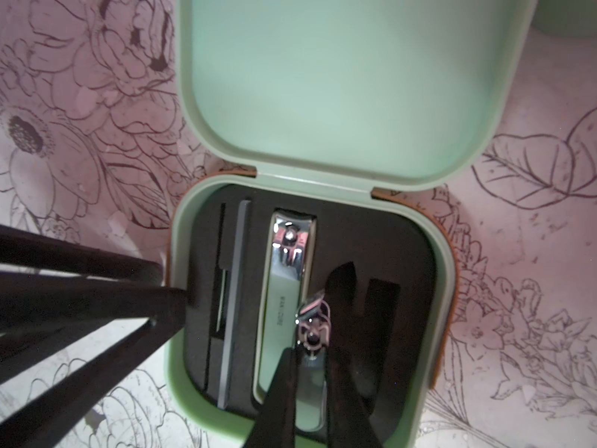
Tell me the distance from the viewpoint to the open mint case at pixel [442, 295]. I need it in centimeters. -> 8.5 centimeters.
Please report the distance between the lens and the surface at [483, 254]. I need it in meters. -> 0.097 meters.
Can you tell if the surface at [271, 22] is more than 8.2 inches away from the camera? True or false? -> false
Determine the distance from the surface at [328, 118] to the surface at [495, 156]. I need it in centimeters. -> approx 6.5 centimeters
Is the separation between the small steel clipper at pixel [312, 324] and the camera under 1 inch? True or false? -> false
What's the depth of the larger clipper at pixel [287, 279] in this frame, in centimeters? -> Depth: 9.9 centimeters.
